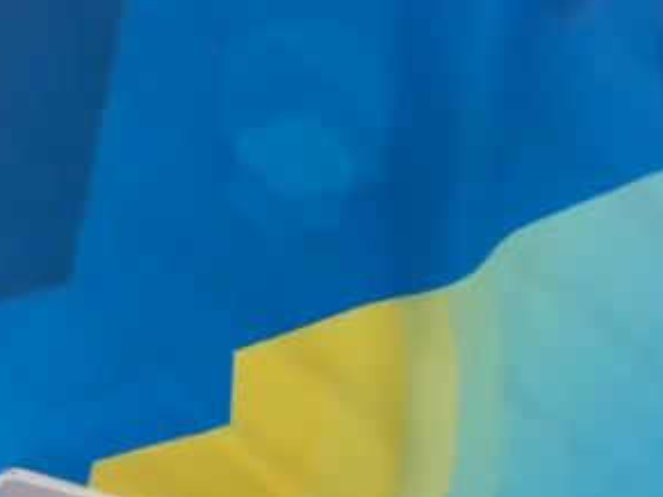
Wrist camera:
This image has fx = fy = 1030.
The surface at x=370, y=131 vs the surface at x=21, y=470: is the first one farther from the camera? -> No
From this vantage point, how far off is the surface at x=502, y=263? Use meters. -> 0.366 m
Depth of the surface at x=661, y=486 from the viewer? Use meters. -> 0.388 m
